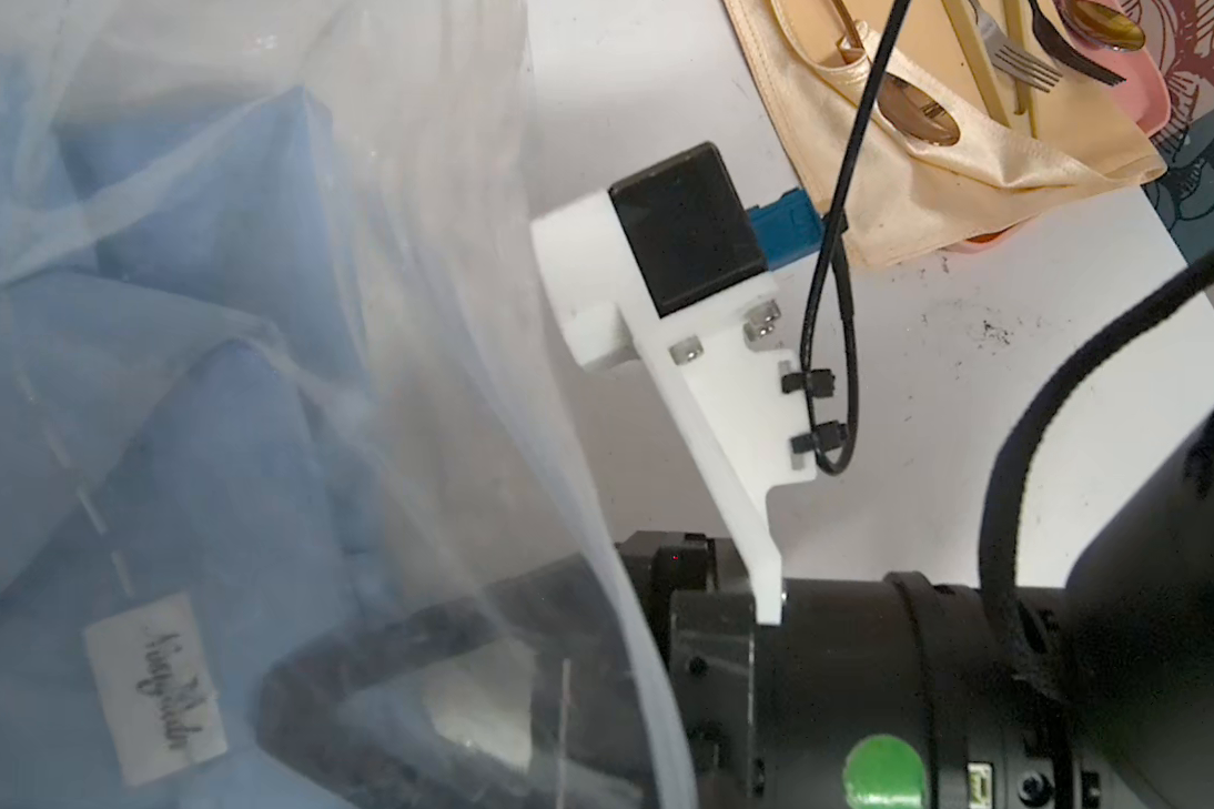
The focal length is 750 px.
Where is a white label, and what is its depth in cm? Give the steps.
Position in the image: (143, 644)
Endpoints: (131, 611), (181, 768)
Size in the image = √((181 - 131)² + (768 - 611)²) = 165 px
Actual size ≈ 3.2 cm
Distance from the camera = focal length × actual size / size in the image = 750 × 3.2 / 165 = 14.5 cm
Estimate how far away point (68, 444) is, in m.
0.158
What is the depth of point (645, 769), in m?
0.120
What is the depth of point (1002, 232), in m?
0.364
